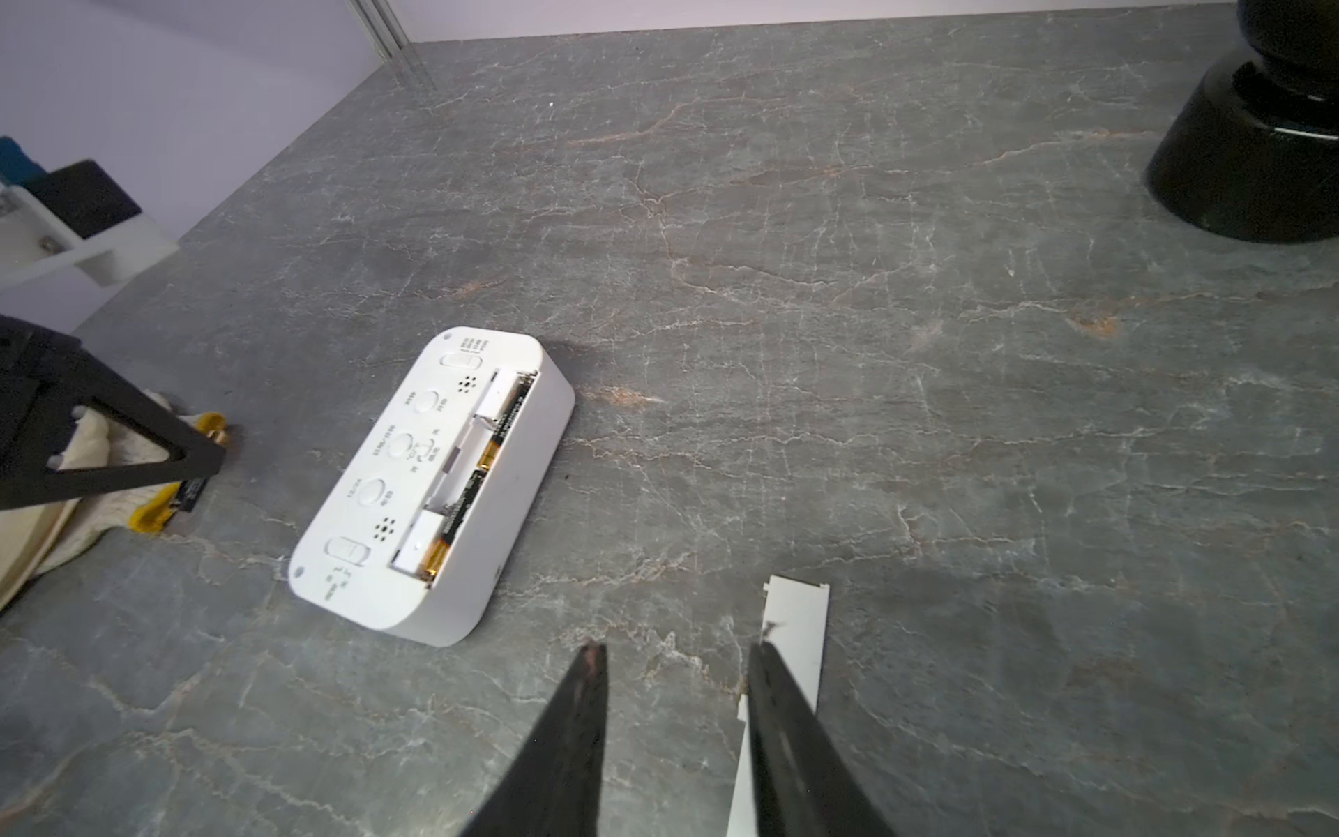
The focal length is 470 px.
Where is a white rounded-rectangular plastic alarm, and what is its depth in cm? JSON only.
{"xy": [406, 542], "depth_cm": 19.7}
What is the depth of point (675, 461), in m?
0.242
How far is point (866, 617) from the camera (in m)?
0.189
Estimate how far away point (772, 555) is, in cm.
20.8
